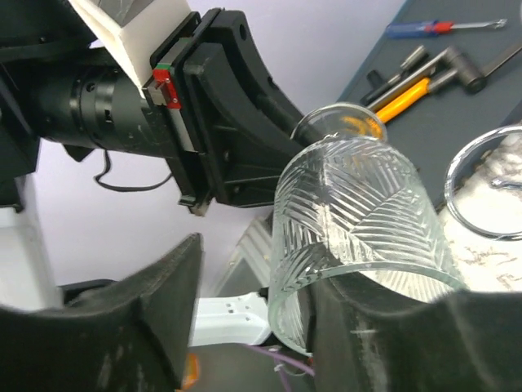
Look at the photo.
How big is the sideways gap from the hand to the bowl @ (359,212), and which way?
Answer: 38 mm to the right
